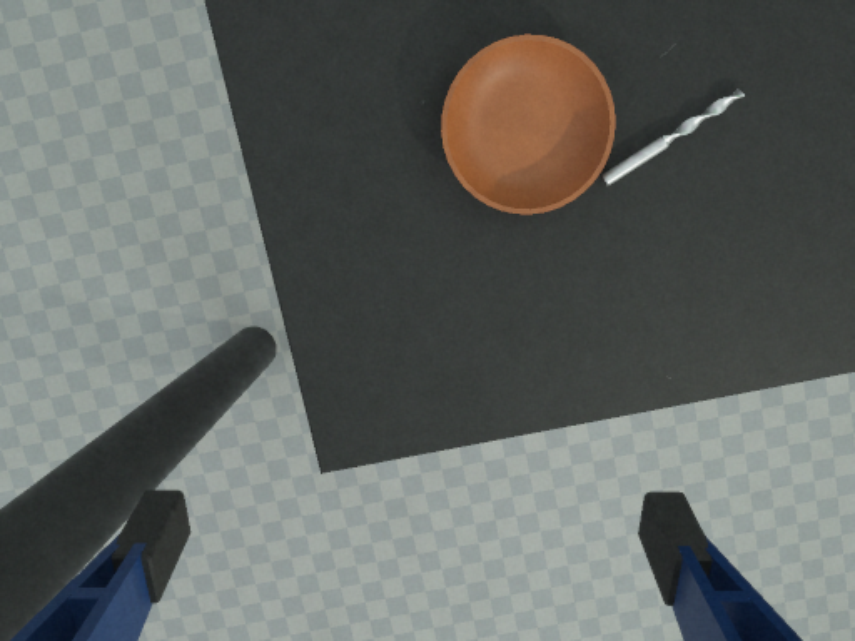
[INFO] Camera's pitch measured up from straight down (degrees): 11
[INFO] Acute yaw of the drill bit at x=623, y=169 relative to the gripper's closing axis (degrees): 33
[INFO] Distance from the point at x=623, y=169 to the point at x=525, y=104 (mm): 69
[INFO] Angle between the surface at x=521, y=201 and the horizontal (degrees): 47
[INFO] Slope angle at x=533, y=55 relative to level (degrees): 44
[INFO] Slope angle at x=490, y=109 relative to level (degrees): 3
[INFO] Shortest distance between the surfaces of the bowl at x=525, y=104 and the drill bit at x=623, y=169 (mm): 12
